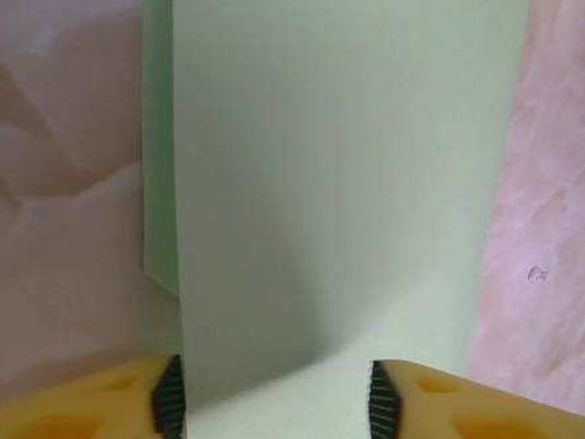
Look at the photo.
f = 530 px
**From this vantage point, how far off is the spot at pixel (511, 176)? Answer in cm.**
15.4cm

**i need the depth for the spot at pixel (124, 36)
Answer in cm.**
7.6cm

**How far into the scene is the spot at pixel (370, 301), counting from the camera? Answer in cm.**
13.0cm

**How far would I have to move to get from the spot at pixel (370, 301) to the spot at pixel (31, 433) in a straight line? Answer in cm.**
8.2cm

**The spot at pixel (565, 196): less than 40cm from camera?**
Yes

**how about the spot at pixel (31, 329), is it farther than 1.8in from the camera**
Yes

